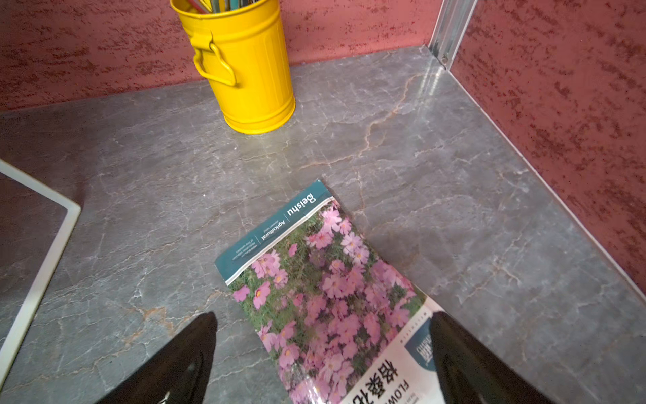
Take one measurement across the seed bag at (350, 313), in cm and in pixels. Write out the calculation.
Actual size ≈ 10.4 cm
Opposite edges: (277, 370), (401, 275)
Apparent size = √((401 - 277)² + (370 - 275)²) = 156 px
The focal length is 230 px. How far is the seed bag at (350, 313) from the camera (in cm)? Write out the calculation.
Distance from the camera = focal length · actual size / apparent size = 230 · 10.4 / 156 = 15.3 cm
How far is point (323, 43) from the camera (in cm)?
36.1
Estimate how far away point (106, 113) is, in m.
0.308
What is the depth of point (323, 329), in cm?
15.7
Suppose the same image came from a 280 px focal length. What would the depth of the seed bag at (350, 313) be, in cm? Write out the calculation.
Distance from the camera = focal length · actual size / apparent size = 280 · 10.4 / 156 = 18.7 cm
